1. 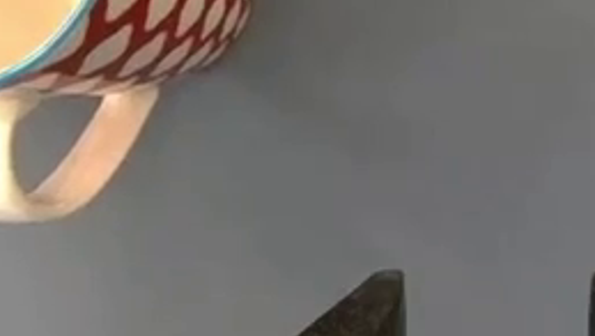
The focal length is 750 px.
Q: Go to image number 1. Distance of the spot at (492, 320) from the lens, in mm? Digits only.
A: 232
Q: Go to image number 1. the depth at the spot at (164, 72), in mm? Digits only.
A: 206
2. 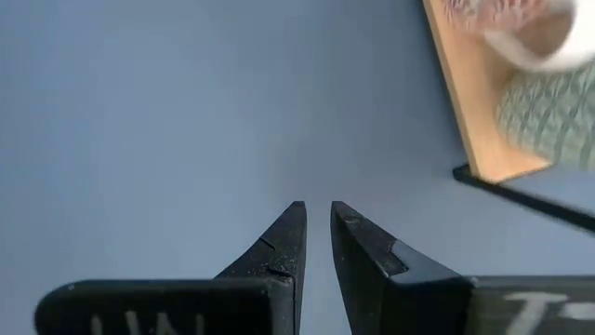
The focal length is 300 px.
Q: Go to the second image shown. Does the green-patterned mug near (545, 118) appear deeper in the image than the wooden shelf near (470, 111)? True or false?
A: false
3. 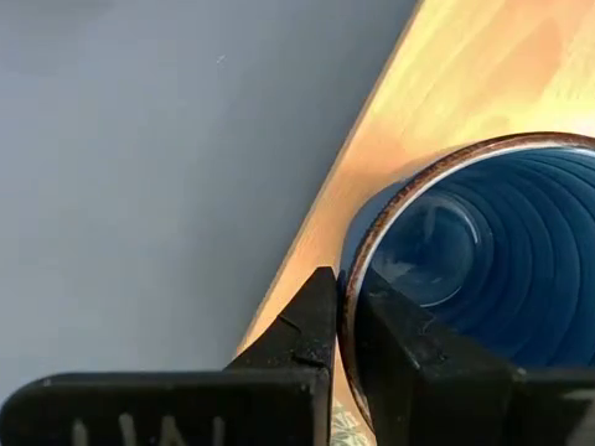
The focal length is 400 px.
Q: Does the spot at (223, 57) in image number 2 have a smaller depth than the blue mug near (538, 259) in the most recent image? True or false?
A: false
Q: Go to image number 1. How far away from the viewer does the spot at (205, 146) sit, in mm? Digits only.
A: 257
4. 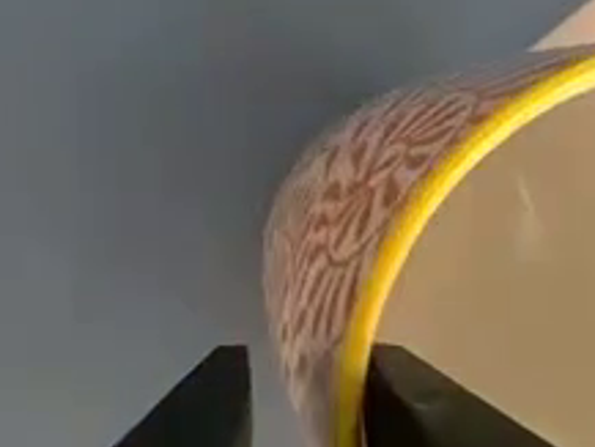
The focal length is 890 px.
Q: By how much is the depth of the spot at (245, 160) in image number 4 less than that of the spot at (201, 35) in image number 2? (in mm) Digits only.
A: 79
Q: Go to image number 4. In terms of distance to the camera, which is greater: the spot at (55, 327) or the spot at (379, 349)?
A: spot at (55, 327)
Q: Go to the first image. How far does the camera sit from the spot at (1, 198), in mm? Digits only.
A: 180
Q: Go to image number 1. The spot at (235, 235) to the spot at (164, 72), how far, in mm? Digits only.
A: 71
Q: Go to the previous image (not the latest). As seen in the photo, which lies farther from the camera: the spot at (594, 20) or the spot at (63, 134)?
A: spot at (63, 134)
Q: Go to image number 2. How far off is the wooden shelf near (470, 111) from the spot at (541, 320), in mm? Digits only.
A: 228
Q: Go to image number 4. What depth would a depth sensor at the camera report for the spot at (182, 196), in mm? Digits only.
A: 209
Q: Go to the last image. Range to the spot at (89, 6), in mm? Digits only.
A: 200
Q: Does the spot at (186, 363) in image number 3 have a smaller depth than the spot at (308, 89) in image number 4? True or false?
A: false
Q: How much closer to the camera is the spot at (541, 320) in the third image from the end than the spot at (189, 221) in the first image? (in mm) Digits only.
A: 223
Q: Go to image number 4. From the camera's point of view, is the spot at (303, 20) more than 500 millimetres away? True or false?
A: false
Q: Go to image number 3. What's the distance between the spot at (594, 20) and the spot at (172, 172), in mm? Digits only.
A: 233
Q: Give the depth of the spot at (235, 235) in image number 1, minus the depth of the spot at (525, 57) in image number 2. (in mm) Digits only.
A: 81
